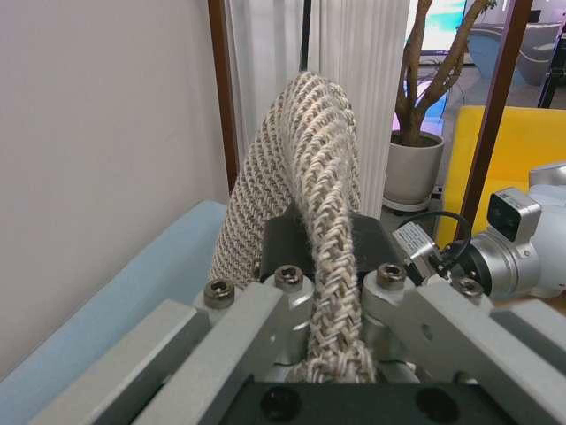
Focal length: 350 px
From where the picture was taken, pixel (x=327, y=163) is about 16.3 cm away.
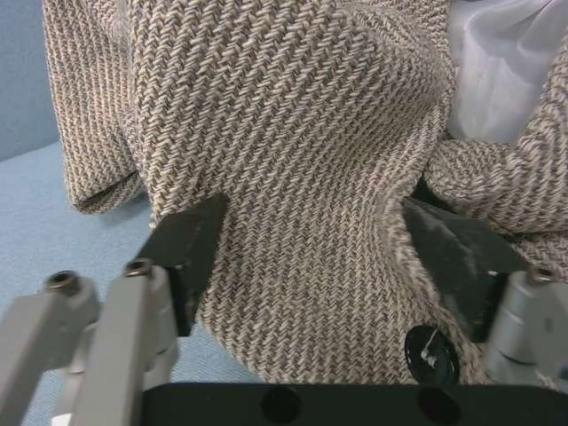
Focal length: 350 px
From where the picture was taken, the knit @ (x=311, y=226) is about 16.0 cm away.
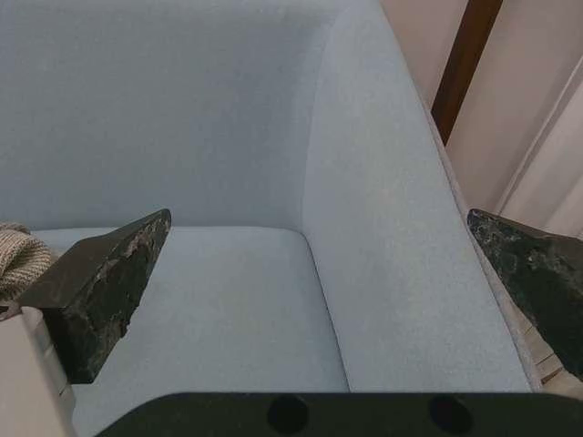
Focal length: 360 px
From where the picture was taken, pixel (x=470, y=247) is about 25.5 cm away.
